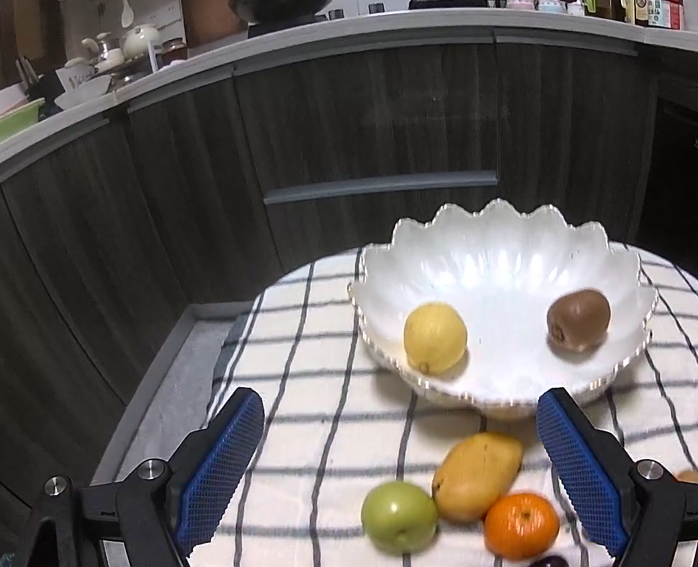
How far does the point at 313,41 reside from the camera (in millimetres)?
699

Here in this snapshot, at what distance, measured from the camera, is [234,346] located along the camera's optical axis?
412mm

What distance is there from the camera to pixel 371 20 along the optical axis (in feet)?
2.148

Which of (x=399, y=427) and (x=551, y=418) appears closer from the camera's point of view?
(x=551, y=418)

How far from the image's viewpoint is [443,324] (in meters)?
0.304

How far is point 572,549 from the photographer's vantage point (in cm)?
17.0

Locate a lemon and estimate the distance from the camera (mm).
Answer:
(434,337), 298 mm

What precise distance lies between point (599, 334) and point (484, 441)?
14.9 cm

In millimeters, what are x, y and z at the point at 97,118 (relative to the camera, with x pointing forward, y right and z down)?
(774, -678, -427)

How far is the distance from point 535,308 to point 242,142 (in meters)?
0.787

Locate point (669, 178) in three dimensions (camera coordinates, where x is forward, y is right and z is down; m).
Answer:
(0.612, 0.713, -0.246)

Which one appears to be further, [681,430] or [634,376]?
[634,376]

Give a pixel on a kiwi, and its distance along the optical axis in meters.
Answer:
(579,318), 0.278 meters

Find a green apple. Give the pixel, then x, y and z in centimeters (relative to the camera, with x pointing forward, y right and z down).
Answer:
[399,517], at (19.4, 2.6, 13.8)

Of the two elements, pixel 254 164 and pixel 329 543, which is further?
pixel 254 164

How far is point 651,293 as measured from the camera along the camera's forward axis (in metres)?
0.254

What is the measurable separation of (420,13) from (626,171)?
2.069 feet

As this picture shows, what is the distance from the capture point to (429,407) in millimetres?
303

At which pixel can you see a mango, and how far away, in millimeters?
[476,476], 211 millimeters

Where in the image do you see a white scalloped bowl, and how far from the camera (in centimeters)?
(504, 252), 42.4 centimeters

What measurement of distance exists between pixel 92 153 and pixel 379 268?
86.6 centimetres

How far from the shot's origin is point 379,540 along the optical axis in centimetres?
19.5
